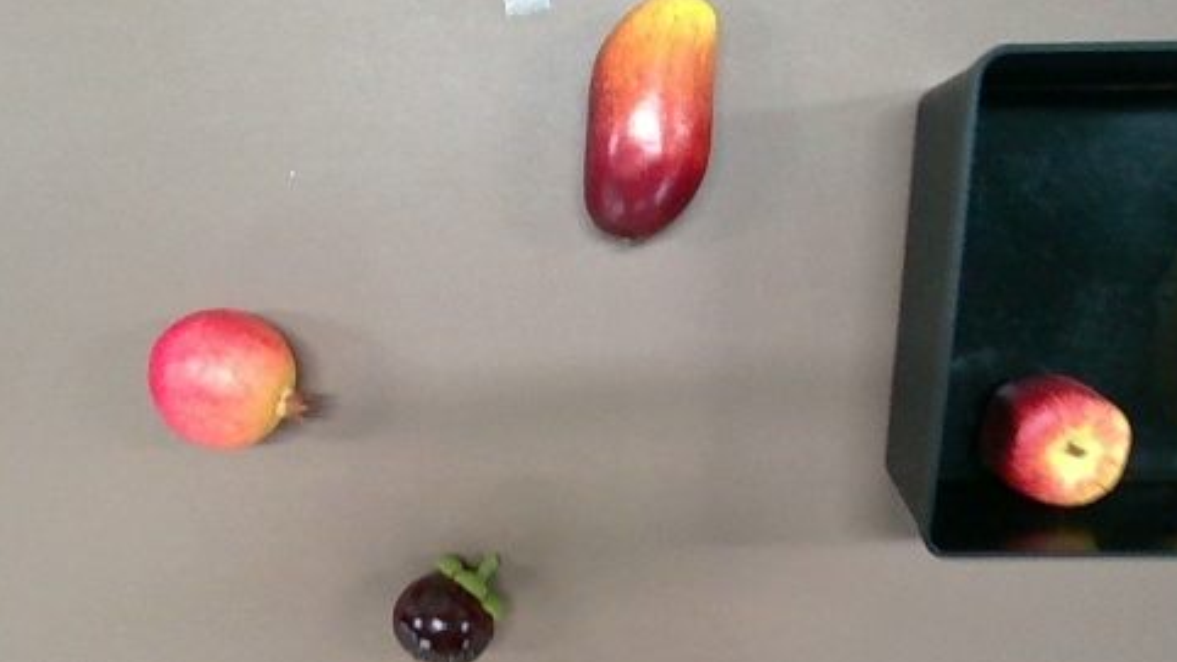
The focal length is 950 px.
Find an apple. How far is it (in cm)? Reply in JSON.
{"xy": [1056, 438], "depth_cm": 48.7}
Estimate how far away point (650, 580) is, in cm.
59.7
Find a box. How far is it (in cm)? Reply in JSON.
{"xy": [1082, 172], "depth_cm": 51.2}
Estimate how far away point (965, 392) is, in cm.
55.1
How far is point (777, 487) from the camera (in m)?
0.57
